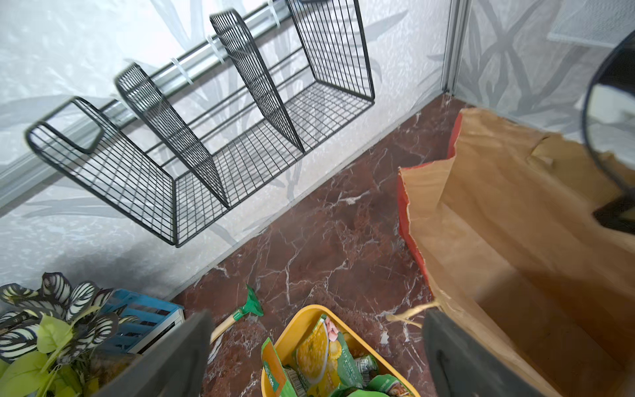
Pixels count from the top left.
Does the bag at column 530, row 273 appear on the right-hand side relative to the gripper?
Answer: yep
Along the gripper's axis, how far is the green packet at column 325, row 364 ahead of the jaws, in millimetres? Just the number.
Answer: 139
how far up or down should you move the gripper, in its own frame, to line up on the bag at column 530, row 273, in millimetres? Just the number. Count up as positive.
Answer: -145
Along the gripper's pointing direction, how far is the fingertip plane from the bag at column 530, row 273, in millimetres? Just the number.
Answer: 173
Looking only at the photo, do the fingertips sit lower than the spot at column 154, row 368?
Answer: nope
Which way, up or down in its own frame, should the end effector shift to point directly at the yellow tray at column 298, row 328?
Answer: down
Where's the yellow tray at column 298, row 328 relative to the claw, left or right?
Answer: left
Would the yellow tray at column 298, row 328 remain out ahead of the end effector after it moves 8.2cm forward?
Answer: yep
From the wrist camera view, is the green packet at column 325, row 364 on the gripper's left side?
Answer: nope
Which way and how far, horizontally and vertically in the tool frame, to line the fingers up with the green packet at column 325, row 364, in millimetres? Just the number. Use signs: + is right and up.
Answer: 15, -291
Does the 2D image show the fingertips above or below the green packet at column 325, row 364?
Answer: above
